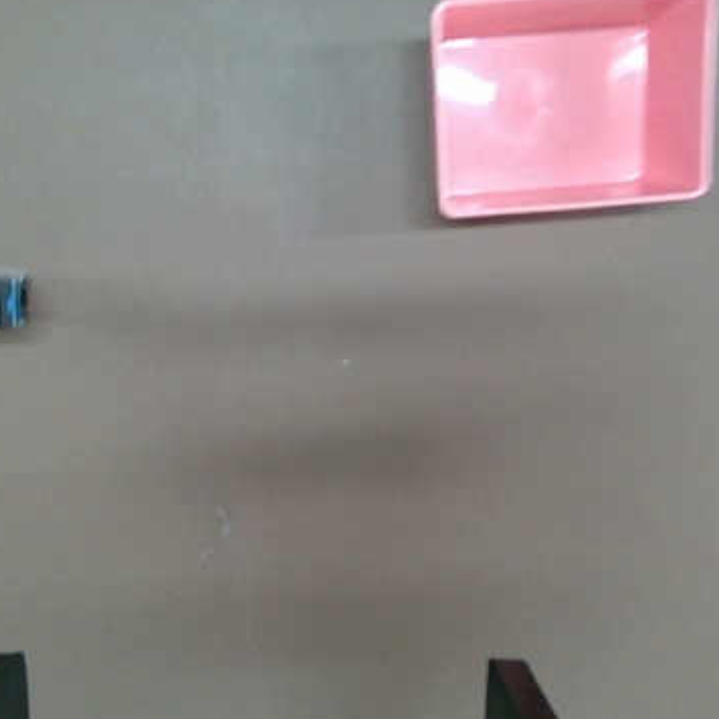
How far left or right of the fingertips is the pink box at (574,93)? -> 17.2 cm to the right, approximately.
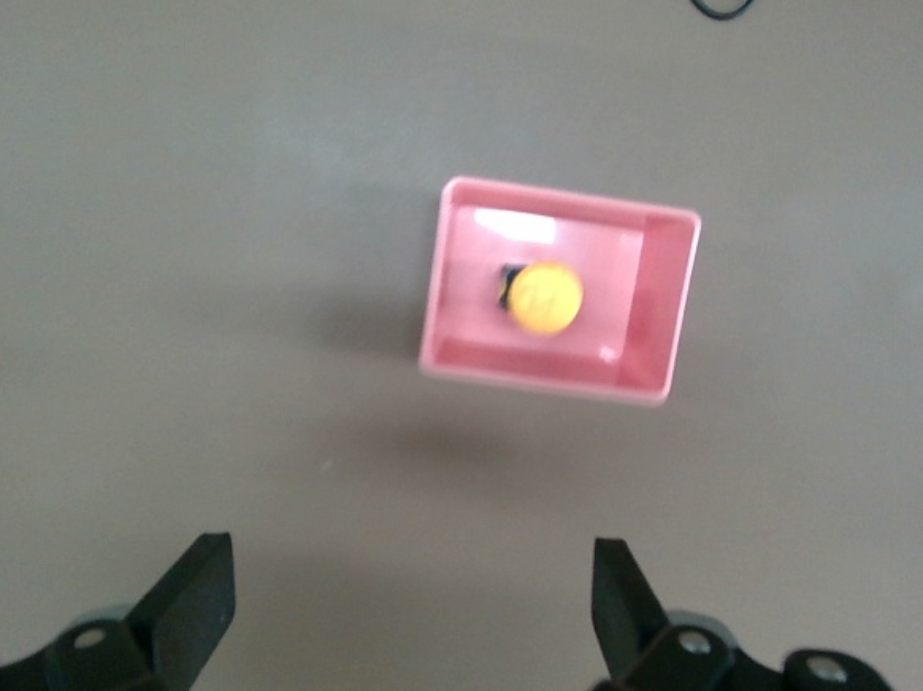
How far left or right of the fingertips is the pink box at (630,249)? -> 12.9 cm to the right, approximately.
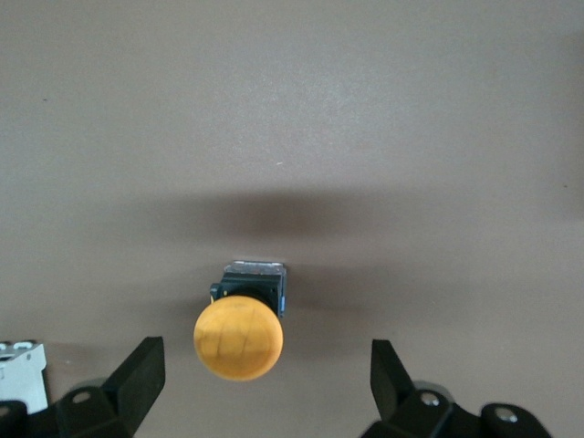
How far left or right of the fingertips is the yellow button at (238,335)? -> 1.3 cm to the left, approximately.
